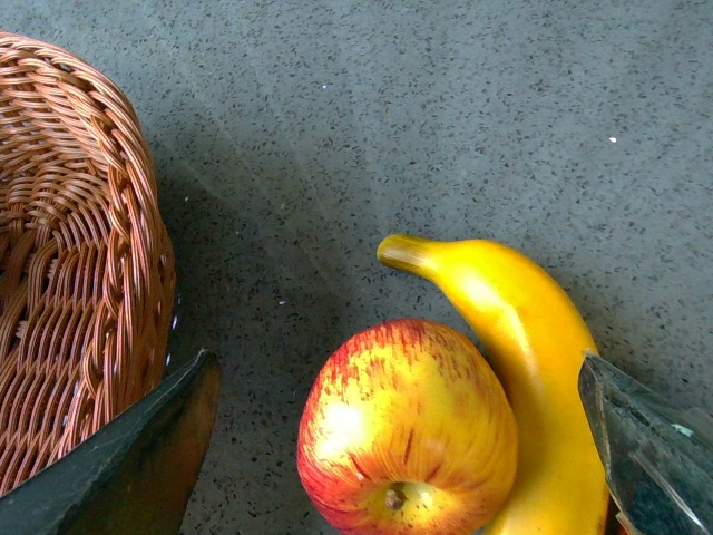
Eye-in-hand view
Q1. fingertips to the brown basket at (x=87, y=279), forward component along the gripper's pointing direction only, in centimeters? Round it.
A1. 11

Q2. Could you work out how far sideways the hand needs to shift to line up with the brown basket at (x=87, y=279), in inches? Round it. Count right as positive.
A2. -6

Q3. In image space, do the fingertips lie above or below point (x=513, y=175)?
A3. Below.

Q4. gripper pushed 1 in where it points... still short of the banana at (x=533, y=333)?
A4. Yes.

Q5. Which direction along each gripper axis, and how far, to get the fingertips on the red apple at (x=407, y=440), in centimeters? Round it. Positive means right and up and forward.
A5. (1, -3, 1)

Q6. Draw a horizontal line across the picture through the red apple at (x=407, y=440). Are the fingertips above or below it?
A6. Above.

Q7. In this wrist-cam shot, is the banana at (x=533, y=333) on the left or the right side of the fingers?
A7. right

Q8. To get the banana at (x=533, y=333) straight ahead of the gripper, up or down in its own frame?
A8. down

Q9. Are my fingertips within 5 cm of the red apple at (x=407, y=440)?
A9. Yes.

